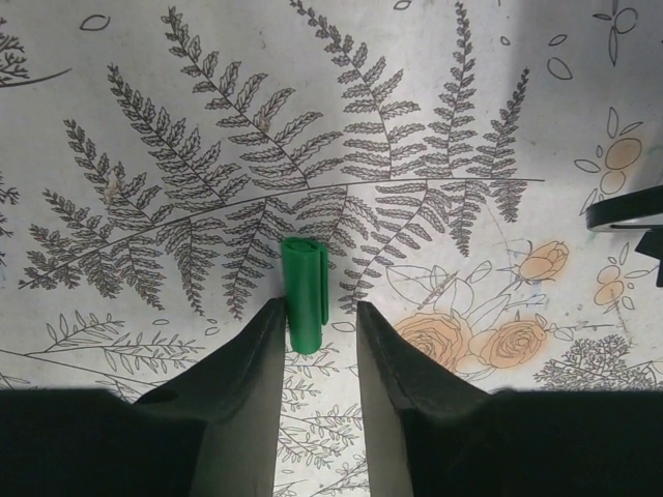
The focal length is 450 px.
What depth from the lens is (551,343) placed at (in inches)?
7.35

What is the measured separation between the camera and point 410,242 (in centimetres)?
14.8

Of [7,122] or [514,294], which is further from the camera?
[514,294]

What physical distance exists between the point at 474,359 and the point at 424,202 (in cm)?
8.0

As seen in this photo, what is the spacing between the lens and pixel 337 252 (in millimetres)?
144

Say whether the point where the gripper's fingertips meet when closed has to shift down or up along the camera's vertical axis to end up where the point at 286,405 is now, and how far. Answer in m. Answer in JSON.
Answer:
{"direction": "down", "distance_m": 0.042}

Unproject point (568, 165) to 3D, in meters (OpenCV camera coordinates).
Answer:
(0.077, -0.027, 0.144)

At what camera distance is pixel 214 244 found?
0.443ft

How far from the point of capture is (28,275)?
0.129 metres

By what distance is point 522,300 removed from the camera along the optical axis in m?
0.171

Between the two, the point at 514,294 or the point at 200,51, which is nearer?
the point at 200,51

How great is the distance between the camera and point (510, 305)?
17.1 centimetres

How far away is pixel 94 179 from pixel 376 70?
0.265ft

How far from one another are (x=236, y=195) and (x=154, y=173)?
2.3 centimetres

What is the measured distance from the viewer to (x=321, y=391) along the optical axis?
176 mm

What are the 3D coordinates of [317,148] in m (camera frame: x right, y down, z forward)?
(-0.004, -0.028, 0.126)

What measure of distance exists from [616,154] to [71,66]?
161 mm

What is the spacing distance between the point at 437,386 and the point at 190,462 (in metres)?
0.044

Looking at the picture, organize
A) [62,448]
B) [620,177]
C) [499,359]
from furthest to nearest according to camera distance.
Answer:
[499,359] → [620,177] → [62,448]

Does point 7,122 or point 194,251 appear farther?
point 194,251

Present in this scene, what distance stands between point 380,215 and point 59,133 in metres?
0.091

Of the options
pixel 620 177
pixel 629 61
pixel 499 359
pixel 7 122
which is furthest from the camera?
pixel 499 359

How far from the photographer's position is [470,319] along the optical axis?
17.1cm

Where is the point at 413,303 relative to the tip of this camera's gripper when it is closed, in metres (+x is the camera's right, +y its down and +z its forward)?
(0.033, 0.000, 0.013)

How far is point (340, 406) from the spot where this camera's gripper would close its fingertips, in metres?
0.056

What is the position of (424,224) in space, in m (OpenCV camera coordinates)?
(0.030, -0.008, 0.145)

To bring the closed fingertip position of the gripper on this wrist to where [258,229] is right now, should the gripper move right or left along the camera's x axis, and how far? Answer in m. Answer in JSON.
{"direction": "left", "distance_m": 0.019}
